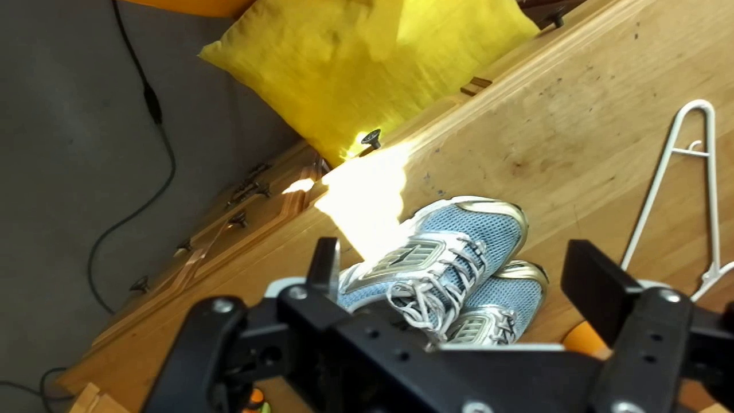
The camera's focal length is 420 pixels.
The distance from the camera to pixel (x=32, y=187) comes out to 119 centimeters.
In this image, the depth of pixel (x=186, y=137) is roughly 117 centimeters.
Relative to the camera, pixel (x=330, y=281) sits at a depth of 13 centimeters.
Looking at pixel (x=498, y=27) and pixel (x=647, y=246), the one further back is pixel (x=498, y=27).
